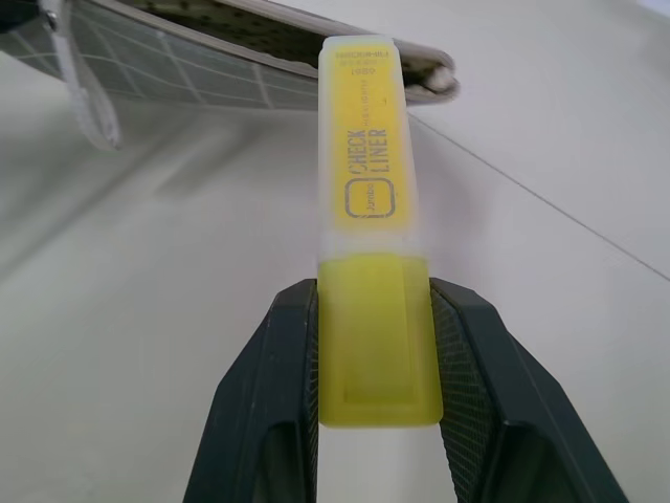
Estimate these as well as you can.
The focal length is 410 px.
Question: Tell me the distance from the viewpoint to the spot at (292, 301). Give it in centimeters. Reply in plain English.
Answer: The distance from the camera to the spot at (292, 301) is 8.0 centimeters.

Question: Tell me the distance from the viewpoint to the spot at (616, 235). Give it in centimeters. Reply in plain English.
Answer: The distance from the camera to the spot at (616, 235) is 24.4 centimeters.

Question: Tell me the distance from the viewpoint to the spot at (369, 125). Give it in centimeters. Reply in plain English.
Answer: The distance from the camera to the spot at (369, 125) is 11.2 centimeters.

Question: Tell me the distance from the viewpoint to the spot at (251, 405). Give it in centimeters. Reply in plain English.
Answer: The distance from the camera to the spot at (251, 405) is 6.1 centimeters.

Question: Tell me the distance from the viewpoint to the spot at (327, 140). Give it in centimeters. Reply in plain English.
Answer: The distance from the camera to the spot at (327, 140) is 10.9 centimeters.

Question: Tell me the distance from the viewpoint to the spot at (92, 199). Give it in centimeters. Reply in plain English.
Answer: The distance from the camera to the spot at (92, 199) is 20.3 centimeters.

